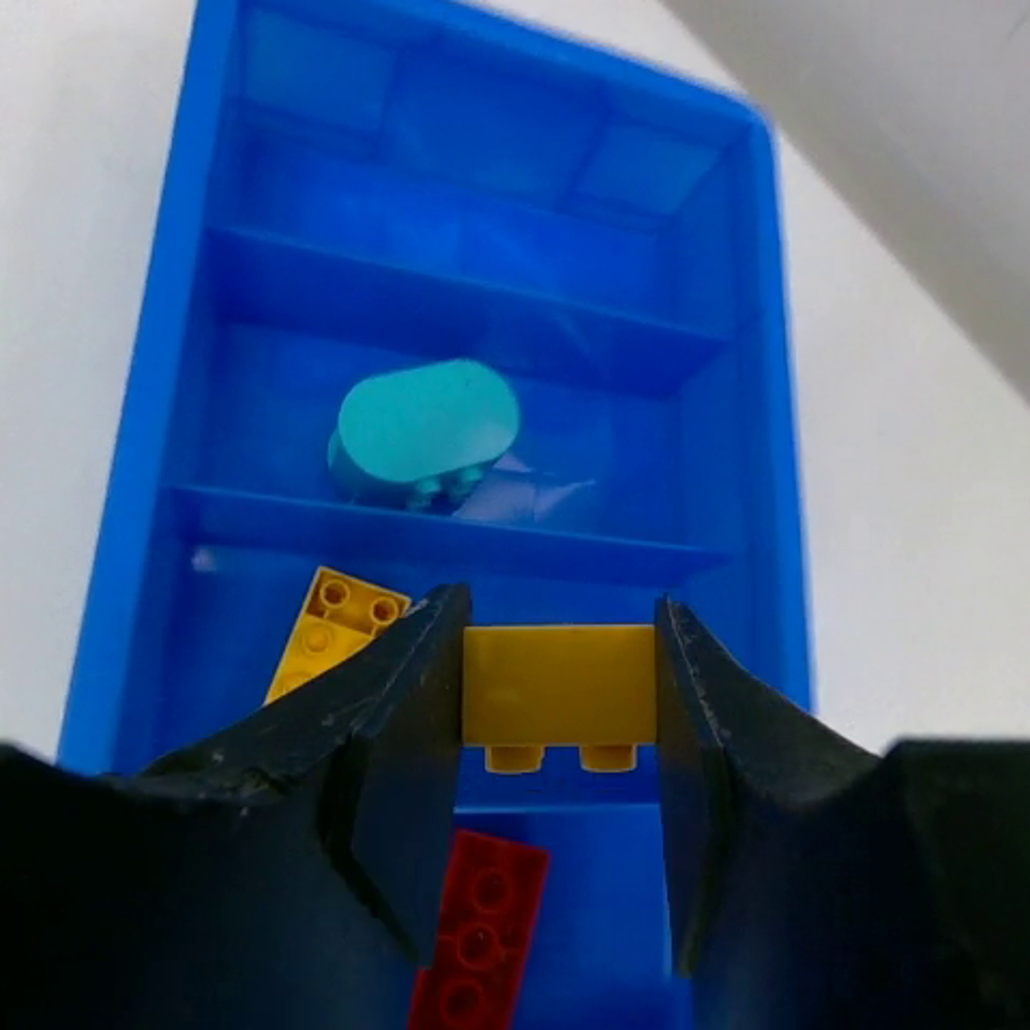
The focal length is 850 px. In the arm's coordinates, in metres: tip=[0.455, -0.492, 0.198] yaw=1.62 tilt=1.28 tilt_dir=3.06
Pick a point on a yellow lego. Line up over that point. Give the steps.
Yellow lego: pixel (543, 685)
Where the gripper would land: (391, 727)
Error right in the image ≈ -0.006 m (measured in the arm's xy plane; from this camera angle, the point appears right of the landing spot)
Error up in the image ≈ -0.014 m (measured in the arm's xy plane; from this camera angle, the point appears above the landing spot)
Image right, in the arm's axes = (cos(yaw), sin(yaw)) = (cos(1.62), sin(1.62)) = (-0.049, 0.999)
Image up, in the arm's axes = (-sin(yaw), cos(yaw)) = (-0.999, -0.049)
Move = error right · image right + error up · image up = -0.006 · (-0.049, 0.999) + (-0.014) · (-0.999, -0.049) = (0.014, -0.005) m
Target = tip + move = (0.455, -0.492) + (0.014, -0.005) = (0.469, -0.497) m
Distance to move = √(0.014² + (-0.005)²) = 0.015 m
Lined up before the move (within 0.02 m)? 0.015 < 0.02, so yes
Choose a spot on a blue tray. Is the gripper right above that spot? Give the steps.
Blue tray: pixel (410, 181)
Where the gripper would land: (391, 727)
Error right in the image ≈ -0.015 m (measured in the arm's xy plane; from this camera angle, the point appears right of the landing spot)
Error up in the image ≈ 0.216 m
Image right, in the arm's axes = (cos(yaw), sin(yaw)) = (cos(1.62), sin(1.62)) = (-0.049, 0.999)
Image up, in the arm's axes = (-sin(yaw), cos(yaw)) = (-0.999, -0.049)
Move = error right · image right + error up · image up = -0.015 · (-0.049, 0.999) + 0.216 · (-0.999, -0.049) = (-0.215, -0.026) m
Target = tip + move = (0.455, -0.492) + (-0.215, -0.026) = (0.240, -0.518) m
Distance to move = √((-0.215)² + (-0.026)²) = 0.217 m
Lined up (within 0.02 m)? 0.217 ≥ 0.02, so no
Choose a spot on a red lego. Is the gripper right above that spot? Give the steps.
Red lego: pixel (496, 878)
Where the gripper would land: (391, 727)
Error right in the image ≈ 0.033 m
Error up in the image ≈ -0.048 m
Image right, in the arm's axes = (cos(yaw), sin(yaw)) = (cos(1.62), sin(1.62)) = (-0.049, 0.999)
Image up, in the arm's axes = (-sin(yaw), cos(yaw)) = (-0.999, -0.049)
Move = error right · image right + error up · image up = 0.033 · (-0.049, 0.999) + (-0.048) · (-0.999, -0.049) = (0.046, 0.035) m
Target = tip + move = (0.455, -0.492) + (0.046, 0.035) = (0.501, -0.457) m
Distance to move = √(0.046² + 0.035²) = 0.058 m
Lined up (within 0.02 m)? 0.058 ≥ 0.02, so no
